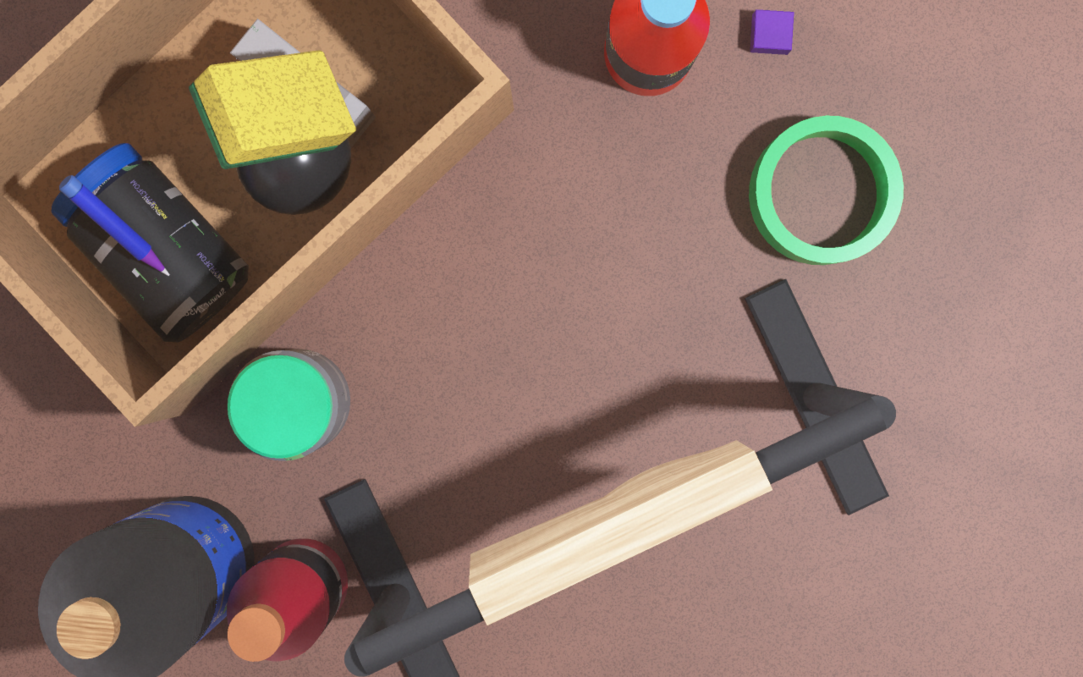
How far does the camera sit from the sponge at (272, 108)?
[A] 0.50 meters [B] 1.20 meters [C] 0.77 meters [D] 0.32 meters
B

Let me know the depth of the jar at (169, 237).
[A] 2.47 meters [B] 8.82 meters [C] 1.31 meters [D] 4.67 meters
C

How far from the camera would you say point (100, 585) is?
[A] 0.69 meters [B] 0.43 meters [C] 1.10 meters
C

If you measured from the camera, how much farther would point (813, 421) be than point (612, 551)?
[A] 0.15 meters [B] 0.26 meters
B

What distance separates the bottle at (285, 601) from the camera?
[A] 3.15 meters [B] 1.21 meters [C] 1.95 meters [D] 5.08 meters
B

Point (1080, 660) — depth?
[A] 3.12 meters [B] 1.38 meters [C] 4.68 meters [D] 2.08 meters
B

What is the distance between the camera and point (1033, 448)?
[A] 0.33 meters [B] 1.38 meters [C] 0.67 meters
B

